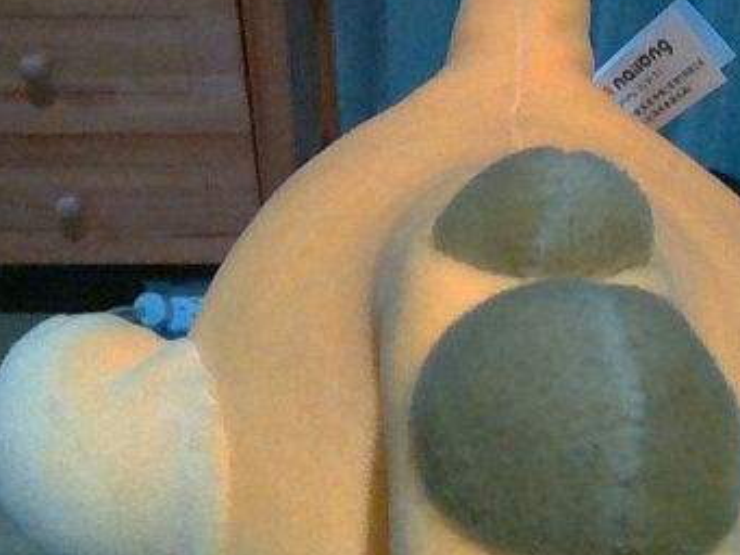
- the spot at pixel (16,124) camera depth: 839 millimetres
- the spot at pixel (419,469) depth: 69 millimetres
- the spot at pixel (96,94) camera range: 816 millimetres
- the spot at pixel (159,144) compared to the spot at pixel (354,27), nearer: The spot at pixel (159,144)
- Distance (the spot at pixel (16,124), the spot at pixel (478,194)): 845 millimetres
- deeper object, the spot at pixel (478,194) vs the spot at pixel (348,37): The spot at pixel (348,37)
